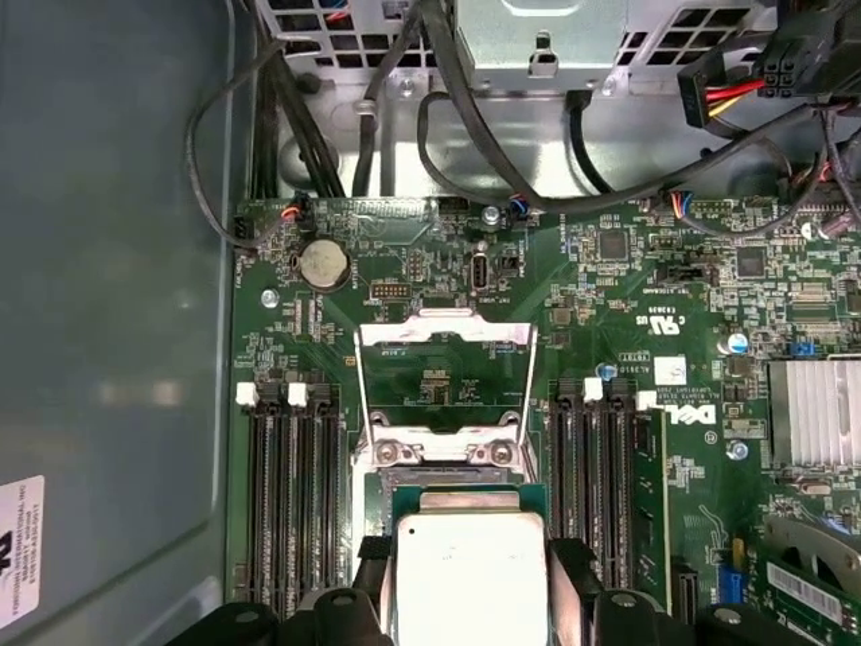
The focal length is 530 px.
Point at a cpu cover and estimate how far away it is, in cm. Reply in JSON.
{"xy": [444, 327], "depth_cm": 17.7}
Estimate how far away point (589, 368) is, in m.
0.222
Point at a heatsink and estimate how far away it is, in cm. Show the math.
Pixel: (814, 411)
Opposite edges: (815, 361), (815, 464)
Span in the image = 464 − 361 = 103 px
Real span ≈ 4.1 cm
Distance = focal length × real span / span in the image = 530 × 4.1 / 103 = 21.1 cm
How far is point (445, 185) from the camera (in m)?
0.230
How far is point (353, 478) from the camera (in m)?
0.219
